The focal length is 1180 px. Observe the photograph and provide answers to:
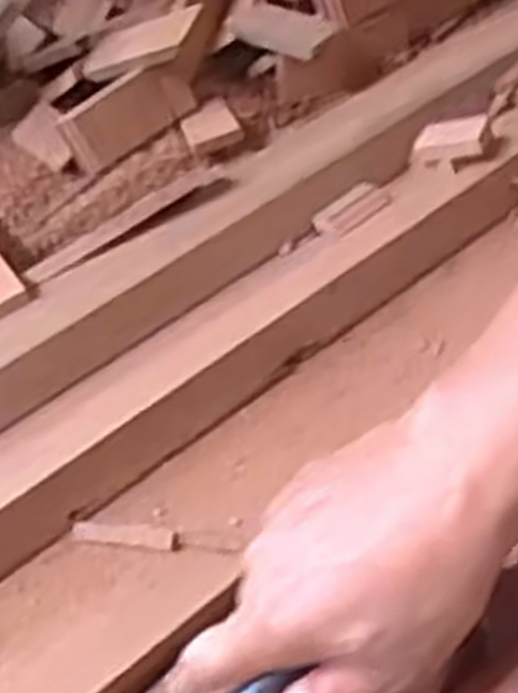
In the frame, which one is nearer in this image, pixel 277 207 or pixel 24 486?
pixel 24 486

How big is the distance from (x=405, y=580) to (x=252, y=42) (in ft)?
2.077

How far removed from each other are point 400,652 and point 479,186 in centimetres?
45.1

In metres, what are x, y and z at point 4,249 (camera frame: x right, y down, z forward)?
(-0.185, -0.071, 0.858)

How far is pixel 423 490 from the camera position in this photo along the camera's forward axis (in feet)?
1.394

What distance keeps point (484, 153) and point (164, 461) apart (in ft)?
1.066

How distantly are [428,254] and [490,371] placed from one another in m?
0.370

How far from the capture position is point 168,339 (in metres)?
0.748

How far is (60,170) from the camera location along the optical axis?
0.907 metres

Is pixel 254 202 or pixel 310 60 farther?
pixel 310 60

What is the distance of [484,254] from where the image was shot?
0.812m

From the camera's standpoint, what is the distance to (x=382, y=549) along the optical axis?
42.7cm

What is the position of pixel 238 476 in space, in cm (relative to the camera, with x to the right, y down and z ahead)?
(-1.2, 7.6, 69.2)

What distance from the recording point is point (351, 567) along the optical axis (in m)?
0.431

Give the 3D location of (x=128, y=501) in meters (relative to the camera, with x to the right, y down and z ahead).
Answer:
(-0.075, 0.089, 0.679)

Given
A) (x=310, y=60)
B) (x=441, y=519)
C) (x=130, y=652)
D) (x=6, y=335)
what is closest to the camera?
(x=441, y=519)

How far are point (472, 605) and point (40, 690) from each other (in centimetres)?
27.8

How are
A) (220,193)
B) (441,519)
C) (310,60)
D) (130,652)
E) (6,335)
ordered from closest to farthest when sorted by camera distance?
1. (441,519)
2. (130,652)
3. (6,335)
4. (220,193)
5. (310,60)

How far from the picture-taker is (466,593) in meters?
0.428

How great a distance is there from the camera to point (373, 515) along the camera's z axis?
43.7cm

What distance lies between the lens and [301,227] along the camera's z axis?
2.663ft

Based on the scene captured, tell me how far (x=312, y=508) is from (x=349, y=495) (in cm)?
1.9

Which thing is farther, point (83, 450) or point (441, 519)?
point (83, 450)
